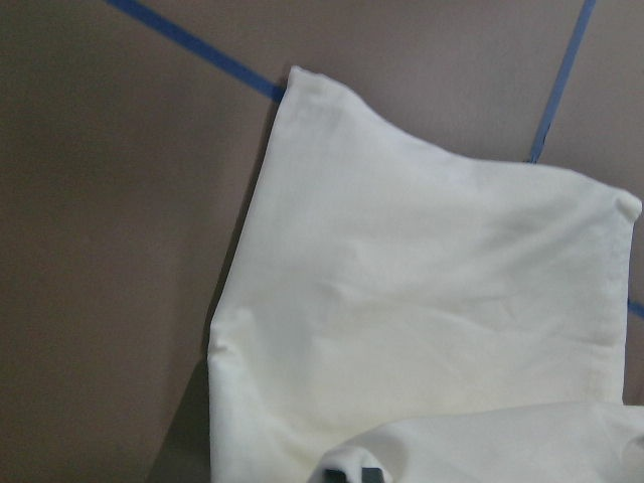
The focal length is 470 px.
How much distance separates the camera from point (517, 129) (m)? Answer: 0.365 m.
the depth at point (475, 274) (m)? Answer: 0.336 m.
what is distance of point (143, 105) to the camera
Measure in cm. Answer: 29.0 cm.
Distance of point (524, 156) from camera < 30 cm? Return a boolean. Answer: False
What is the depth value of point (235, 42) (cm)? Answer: 30.8 cm.
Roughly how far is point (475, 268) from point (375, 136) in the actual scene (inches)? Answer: 4.6 in.
